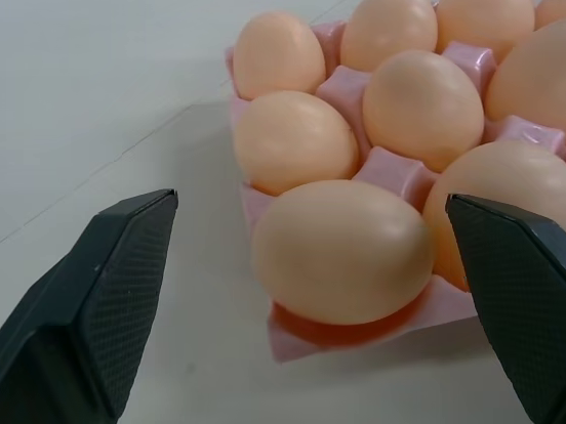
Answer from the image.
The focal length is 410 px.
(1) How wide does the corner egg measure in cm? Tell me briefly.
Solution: 5 centimeters or so.
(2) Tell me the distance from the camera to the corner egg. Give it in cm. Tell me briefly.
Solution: I'd estimate 9 centimeters.
